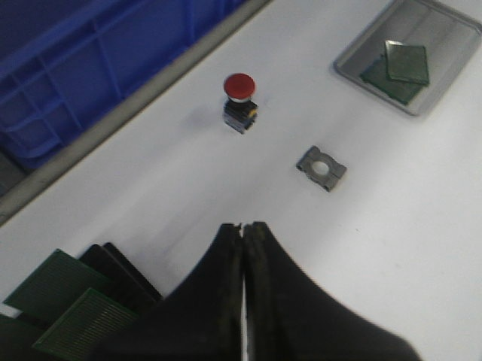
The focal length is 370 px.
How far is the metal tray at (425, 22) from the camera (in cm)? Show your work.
True size ~ 15.5 cm
Edges: (373, 21), (453, 80)
Apparent size = sqrt((453 - 373)**2 + (80 - 21)**2) = 99 px
Distance = focal length * true size / apparent size = 370 * 15.5 / 99 = 57.9 cm
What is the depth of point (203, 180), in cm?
46.8
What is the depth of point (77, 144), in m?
0.46
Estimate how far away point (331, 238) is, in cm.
43.0
